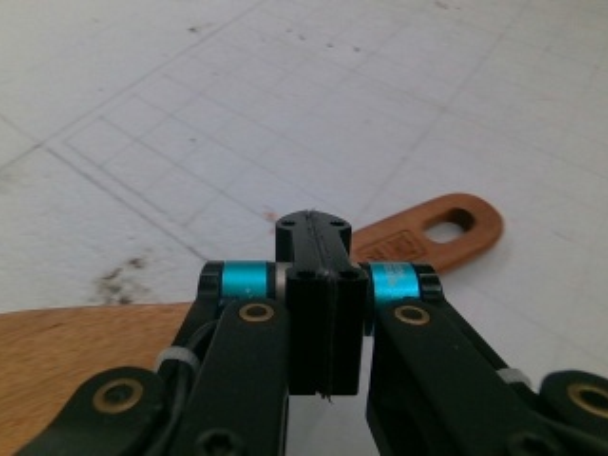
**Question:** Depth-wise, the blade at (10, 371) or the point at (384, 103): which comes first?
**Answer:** the blade at (10, 371)

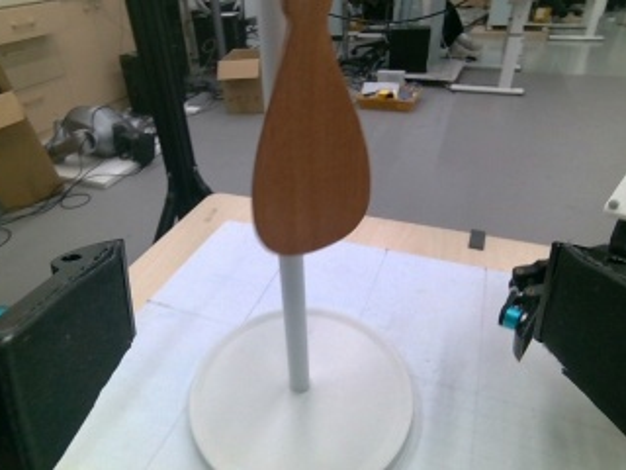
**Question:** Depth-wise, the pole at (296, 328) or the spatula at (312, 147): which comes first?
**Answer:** the spatula

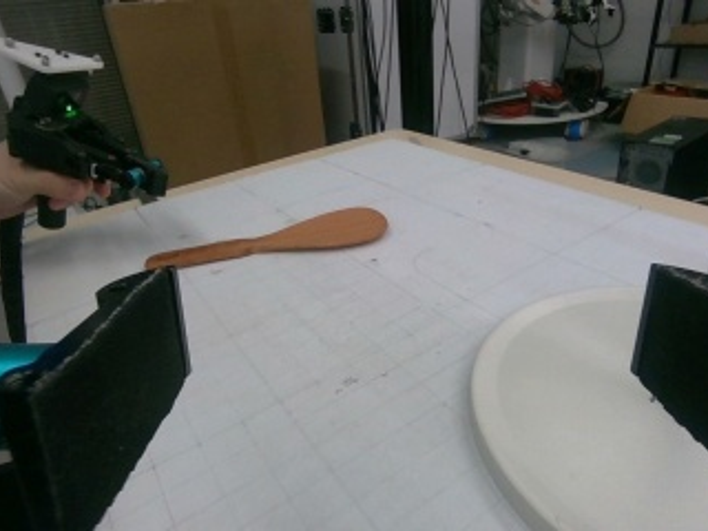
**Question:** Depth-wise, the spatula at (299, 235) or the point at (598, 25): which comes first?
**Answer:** the spatula at (299, 235)

